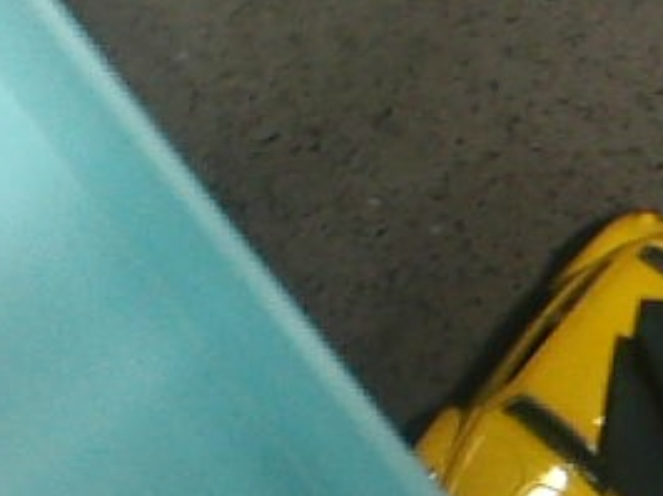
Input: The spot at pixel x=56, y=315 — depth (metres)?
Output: Roughly 0.323 m.
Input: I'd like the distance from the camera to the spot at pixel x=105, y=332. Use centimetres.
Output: 32.3 cm, roughly.
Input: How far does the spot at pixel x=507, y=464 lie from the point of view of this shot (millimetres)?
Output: 293 mm, roughly.
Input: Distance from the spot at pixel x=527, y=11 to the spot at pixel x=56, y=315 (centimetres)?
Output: Approximately 15.7 cm.
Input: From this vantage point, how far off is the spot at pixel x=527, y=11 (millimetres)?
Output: Maybe 351 mm.
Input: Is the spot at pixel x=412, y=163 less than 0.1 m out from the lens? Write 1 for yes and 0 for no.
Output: 0
